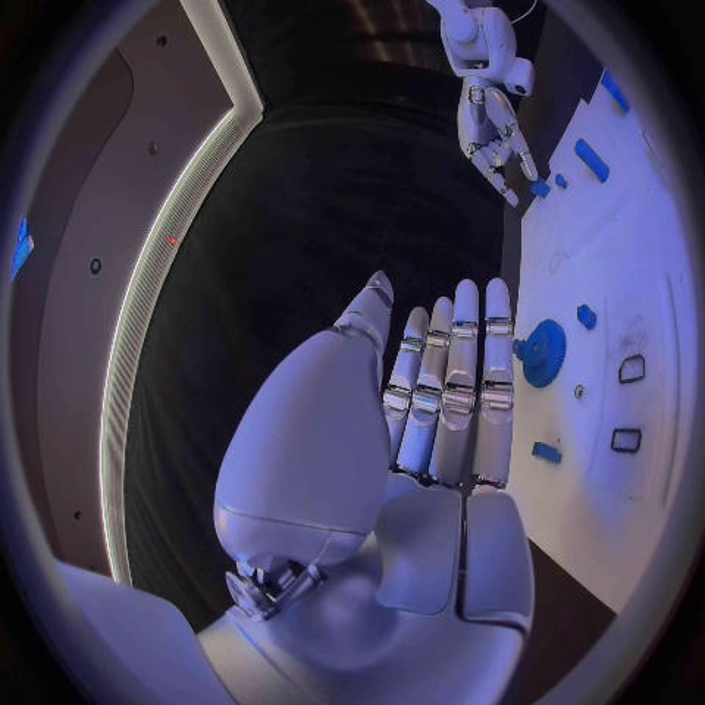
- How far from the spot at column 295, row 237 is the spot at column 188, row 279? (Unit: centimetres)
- 66.7 cm
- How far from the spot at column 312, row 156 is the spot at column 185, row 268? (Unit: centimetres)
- 85.1 cm
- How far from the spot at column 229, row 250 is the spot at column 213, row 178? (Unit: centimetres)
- 62.2 cm
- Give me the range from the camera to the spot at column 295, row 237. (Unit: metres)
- 0.752 m
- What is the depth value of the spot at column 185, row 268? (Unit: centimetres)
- 85.4 cm
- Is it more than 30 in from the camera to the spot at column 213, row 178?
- yes
